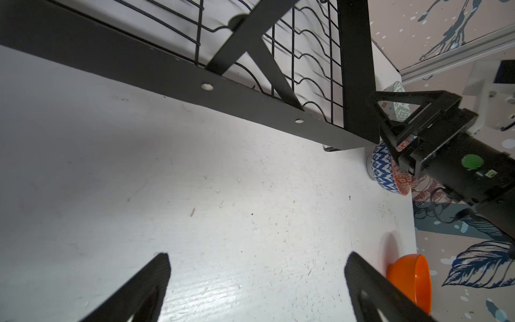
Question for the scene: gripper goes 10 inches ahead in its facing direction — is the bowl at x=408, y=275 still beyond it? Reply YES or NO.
NO
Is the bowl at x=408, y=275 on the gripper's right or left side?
Right
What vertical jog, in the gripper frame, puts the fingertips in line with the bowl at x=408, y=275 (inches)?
10.3 inches down
